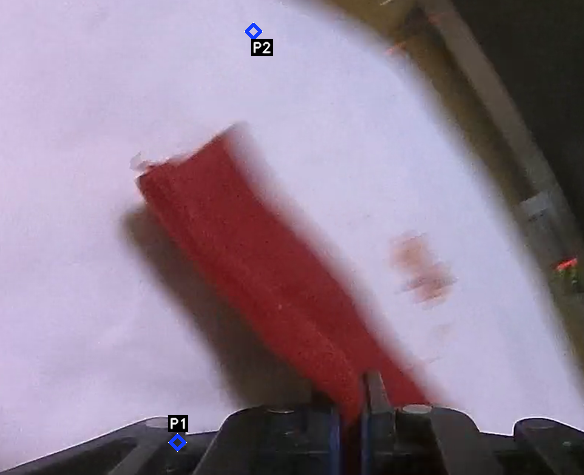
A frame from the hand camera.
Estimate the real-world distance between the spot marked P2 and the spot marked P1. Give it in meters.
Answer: 0.163 m
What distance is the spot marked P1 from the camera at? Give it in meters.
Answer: 0.091 m
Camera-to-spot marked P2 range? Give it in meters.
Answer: 0.206 m
